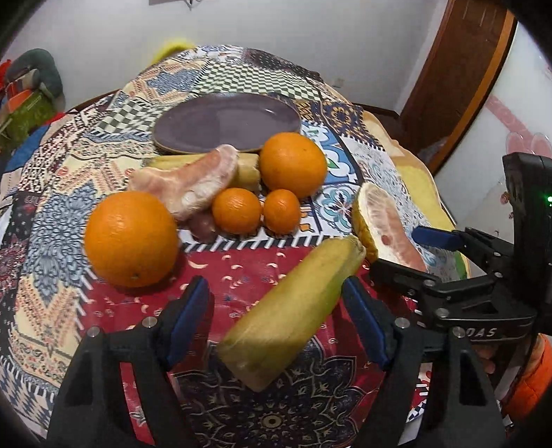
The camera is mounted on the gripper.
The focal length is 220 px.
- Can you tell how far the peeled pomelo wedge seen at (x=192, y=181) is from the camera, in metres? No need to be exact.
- Somewhere near 0.15 metres.
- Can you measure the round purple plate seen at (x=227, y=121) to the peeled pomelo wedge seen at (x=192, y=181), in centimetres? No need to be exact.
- Roughly 15 centimetres.
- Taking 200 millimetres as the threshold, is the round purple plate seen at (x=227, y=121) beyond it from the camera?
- yes
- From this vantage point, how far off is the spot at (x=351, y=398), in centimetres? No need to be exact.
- It's roughly 9 centimetres from the lens.
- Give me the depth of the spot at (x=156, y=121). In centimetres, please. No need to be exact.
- Looks like 23 centimetres.
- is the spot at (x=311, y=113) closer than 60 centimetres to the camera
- yes
